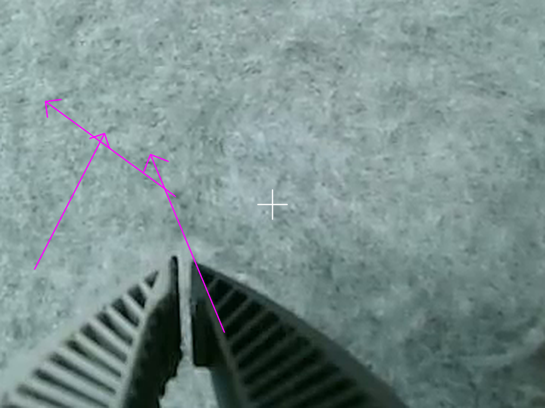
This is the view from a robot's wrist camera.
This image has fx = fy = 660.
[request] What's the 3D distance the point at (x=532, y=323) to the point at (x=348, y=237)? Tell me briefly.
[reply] Somewhere around 0.045 m.
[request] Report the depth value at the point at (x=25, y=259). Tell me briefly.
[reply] The camera is 0.185 m from the point at (x=25, y=259).
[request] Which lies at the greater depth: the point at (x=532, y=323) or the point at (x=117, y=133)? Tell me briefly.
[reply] The more distant is the point at (x=117, y=133).
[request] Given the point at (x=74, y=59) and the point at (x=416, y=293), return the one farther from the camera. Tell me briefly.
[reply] The point at (x=74, y=59) is more distant.
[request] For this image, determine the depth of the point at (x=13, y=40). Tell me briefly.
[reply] I'd estimate 0.217 m.
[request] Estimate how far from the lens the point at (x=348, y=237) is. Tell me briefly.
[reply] That's 0.167 m.
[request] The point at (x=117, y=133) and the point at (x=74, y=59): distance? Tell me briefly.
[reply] I'd say 0.034 m.
